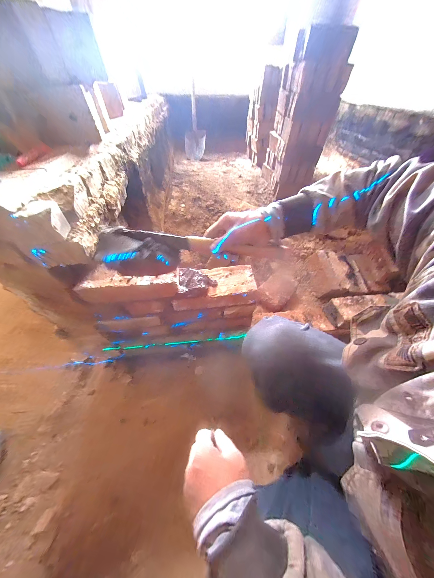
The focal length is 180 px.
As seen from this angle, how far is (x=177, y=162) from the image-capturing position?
7.233ft

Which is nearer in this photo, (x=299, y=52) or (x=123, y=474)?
(x=123, y=474)

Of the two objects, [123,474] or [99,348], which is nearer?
[123,474]

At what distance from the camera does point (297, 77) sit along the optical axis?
1.114m

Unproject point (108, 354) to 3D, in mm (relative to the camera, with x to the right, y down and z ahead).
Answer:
(-411, 249, 691)

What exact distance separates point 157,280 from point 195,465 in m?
0.339

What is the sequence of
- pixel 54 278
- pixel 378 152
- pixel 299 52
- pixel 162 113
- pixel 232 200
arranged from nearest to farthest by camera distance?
pixel 54 278, pixel 299 52, pixel 232 200, pixel 378 152, pixel 162 113

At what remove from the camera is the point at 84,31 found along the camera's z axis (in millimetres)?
418

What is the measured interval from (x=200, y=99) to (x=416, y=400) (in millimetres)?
2615

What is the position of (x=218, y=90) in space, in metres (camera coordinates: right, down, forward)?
(0.013, -1.912, 1.756)

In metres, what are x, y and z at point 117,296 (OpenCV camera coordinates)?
(-0.247, 0.019, 0.450)

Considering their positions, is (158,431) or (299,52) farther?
(299,52)

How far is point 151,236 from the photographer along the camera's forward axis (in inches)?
14.89

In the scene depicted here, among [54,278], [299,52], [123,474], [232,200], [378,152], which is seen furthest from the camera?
[378,152]

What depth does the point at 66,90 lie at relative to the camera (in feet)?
1.446

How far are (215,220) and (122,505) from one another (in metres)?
1.291

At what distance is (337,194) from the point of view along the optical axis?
1.036 feet

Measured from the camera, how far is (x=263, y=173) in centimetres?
187.1

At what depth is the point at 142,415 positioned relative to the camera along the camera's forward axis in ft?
1.986

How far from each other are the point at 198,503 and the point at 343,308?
763 mm

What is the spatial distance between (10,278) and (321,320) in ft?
3.160

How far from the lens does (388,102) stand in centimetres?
156.2

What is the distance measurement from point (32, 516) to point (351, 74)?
2440mm
